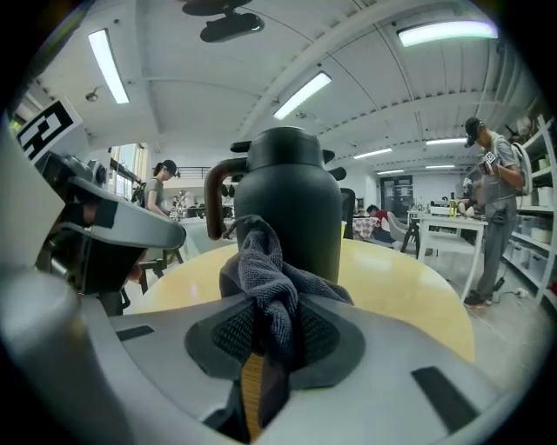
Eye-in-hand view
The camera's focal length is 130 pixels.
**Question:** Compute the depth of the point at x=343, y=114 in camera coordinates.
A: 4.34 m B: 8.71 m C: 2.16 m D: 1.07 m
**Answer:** C: 2.16 m

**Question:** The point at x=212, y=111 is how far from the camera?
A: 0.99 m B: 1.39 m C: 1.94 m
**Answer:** C: 1.94 m

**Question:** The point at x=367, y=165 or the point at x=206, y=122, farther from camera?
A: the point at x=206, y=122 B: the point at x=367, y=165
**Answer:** B: the point at x=367, y=165

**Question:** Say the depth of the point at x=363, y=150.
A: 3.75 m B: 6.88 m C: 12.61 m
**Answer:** A: 3.75 m

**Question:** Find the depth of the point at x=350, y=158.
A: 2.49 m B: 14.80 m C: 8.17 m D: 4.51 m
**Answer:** D: 4.51 m

